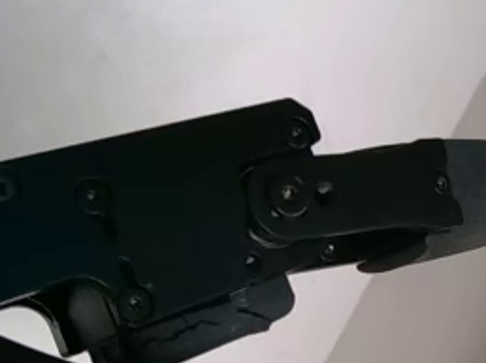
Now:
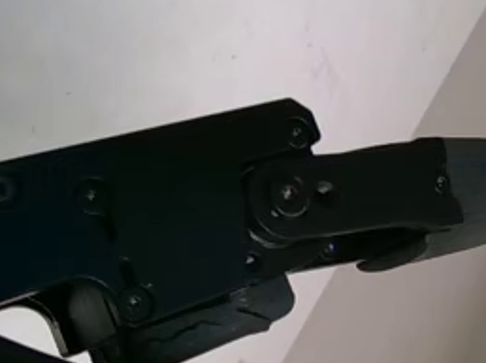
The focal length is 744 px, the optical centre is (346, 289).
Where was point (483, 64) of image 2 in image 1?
[484, 127]
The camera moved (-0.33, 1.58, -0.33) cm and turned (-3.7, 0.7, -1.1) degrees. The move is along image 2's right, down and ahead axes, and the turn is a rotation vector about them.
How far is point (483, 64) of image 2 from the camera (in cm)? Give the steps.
Match in image 1: (484, 127)
Lens distortion: small
Corrected for the turn = (484, 127) rotated by (3.7, -0.7, 1.1) degrees = (480, 79)
Parallax in y = 79 − 64 = 15 px
Pixels from centre = 79 − 289 = -210 px
Depth = (focal length × move down − pixels from centre × move ahead) / parallax = (744 × 1.58 − (-210) × (-0.33)) / 15 = (1175.52 − 69.3) / 15 = 1106.22 / 15 = 73.7 cm
